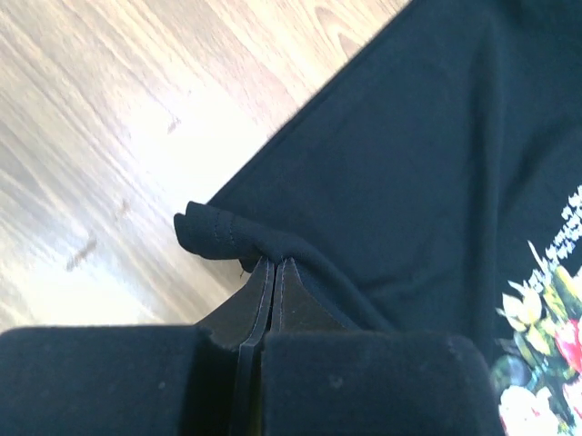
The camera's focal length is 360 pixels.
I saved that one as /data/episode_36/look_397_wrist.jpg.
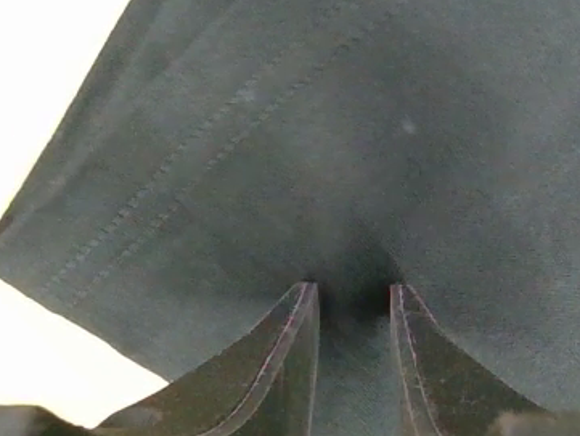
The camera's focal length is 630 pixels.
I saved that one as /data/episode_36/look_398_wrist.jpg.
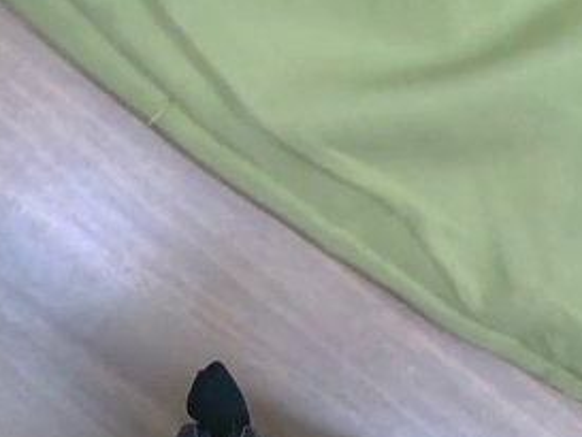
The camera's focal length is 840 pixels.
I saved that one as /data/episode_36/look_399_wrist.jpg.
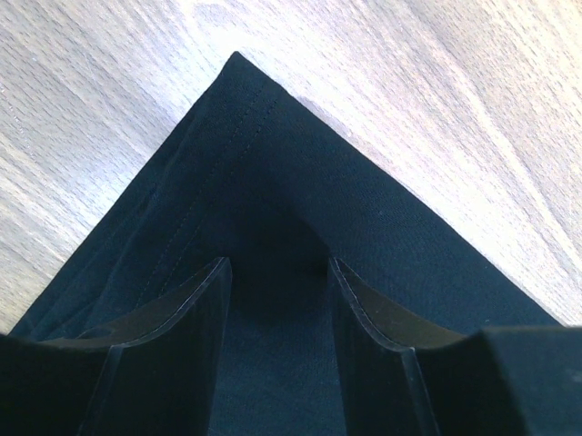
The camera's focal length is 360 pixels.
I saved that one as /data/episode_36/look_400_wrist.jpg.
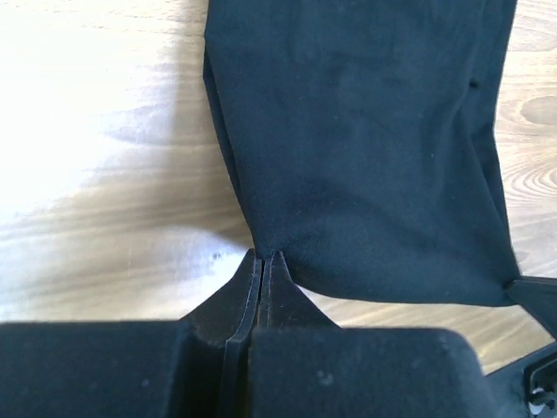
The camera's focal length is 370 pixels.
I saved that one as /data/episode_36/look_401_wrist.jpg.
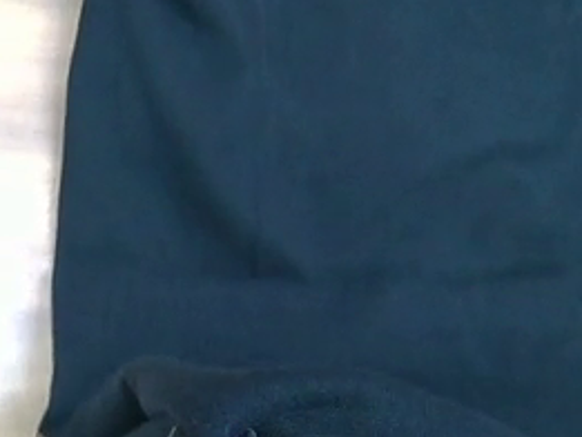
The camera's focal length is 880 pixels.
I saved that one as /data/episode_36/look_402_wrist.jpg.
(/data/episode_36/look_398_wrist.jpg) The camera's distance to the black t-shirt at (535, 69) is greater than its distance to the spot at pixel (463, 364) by three centimetres.
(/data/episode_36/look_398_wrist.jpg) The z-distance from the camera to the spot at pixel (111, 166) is fifteen centimetres.
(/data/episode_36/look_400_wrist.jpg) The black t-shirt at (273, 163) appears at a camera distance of fifteen centimetres.
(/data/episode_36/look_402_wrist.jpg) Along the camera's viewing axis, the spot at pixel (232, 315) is thirty-one centimetres out.
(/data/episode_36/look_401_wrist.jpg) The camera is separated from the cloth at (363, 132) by twenty-six centimetres.
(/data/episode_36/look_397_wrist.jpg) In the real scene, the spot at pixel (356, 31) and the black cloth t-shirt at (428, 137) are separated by nine centimetres, point to point.
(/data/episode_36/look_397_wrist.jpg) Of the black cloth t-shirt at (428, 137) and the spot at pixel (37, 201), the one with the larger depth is the black cloth t-shirt at (428, 137).
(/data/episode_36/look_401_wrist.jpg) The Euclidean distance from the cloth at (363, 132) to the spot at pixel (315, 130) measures four centimetres.
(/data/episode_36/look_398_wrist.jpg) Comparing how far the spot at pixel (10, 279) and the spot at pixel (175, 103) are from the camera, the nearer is the spot at pixel (175, 103).
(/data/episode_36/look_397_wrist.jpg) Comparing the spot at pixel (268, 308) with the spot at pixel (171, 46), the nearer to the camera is the spot at pixel (268, 308).
